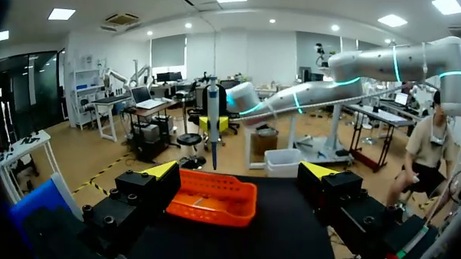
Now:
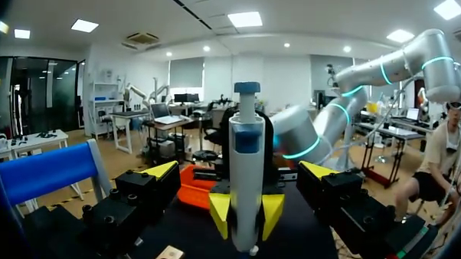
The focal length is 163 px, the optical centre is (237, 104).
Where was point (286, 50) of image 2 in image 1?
[271, 26]
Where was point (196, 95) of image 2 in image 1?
[179, 73]
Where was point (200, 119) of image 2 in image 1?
[183, 100]
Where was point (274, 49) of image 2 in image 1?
[259, 25]
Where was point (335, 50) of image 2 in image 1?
[322, 29]
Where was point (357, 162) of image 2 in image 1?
[345, 143]
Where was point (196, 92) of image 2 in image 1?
[178, 70]
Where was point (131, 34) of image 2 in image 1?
[109, 15]
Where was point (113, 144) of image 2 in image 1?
[98, 133]
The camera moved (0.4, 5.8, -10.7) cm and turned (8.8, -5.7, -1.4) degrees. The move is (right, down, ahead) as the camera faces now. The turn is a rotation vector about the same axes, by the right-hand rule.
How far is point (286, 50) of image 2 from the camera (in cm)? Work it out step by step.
Same point in image 1: (271, 26)
Lens distortion: too large to triangulate
Estimated depth ≈ 476.1 cm
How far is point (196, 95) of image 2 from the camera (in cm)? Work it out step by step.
Same point in image 1: (179, 73)
Lens distortion: small
With the camera's turn undone = (179, 73) rotated by (-8.8, 5.7, 1.4) degrees = (198, 98)
Disparity in y = 98 - 95 = 3 px, too small to triangulate
Estimated depth ≈ 567.9 cm
